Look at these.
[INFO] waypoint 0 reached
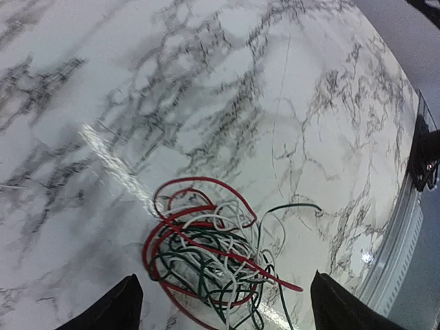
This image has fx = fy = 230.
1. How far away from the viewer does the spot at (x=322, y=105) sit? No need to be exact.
25 cm.
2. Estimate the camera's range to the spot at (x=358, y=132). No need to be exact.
27 cm.
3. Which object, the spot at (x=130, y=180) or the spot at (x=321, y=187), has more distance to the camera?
The spot at (x=321, y=187).
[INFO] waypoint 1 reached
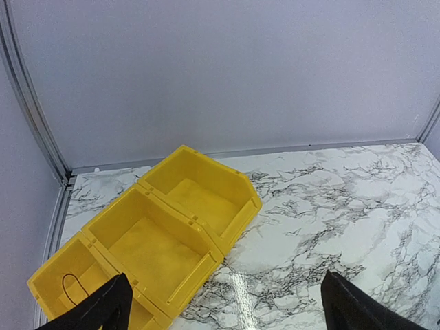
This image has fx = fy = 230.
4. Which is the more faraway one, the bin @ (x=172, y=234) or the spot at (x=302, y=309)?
The bin @ (x=172, y=234).
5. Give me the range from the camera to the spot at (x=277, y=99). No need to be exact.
48 cm.
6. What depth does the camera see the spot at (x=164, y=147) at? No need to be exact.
52 cm.
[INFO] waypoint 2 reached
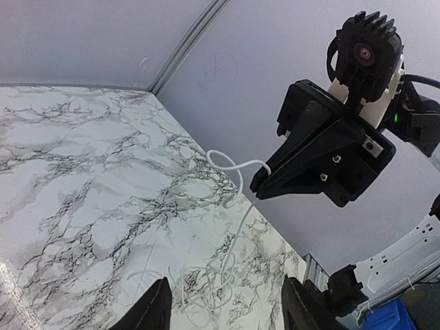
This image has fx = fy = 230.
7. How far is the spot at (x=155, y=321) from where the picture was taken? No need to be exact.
7 cm.
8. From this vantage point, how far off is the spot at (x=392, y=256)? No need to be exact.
33 cm.
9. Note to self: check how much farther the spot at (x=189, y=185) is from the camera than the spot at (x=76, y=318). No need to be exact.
31 cm.
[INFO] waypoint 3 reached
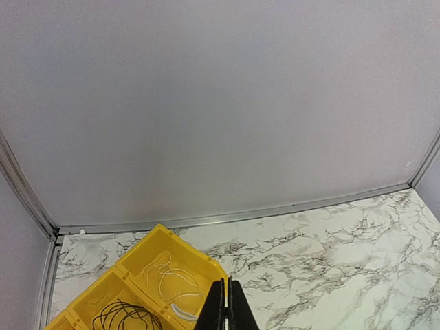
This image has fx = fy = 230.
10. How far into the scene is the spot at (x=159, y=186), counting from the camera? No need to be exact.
46 cm.
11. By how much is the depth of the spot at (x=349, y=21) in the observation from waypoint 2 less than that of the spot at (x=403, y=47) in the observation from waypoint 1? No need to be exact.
31 cm.
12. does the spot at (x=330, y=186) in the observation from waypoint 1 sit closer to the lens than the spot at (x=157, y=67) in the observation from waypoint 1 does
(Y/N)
N.
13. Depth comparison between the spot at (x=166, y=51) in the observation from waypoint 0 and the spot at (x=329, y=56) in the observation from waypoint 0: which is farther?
The spot at (x=329, y=56) in the observation from waypoint 0.
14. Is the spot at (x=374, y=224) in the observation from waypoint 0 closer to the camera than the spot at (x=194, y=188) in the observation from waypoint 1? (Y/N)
Y.
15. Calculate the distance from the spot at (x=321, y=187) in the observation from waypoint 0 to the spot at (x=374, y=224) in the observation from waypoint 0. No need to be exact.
12 cm.
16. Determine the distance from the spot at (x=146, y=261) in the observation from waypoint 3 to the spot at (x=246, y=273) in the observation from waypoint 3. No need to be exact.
20 cm.
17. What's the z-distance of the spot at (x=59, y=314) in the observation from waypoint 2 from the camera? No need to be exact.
17 cm.
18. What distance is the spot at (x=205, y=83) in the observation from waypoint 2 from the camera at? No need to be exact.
67 cm.
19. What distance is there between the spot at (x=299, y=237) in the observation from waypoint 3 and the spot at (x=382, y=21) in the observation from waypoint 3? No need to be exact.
49 cm.
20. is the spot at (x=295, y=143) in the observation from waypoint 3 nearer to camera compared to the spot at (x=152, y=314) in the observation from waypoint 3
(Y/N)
N.
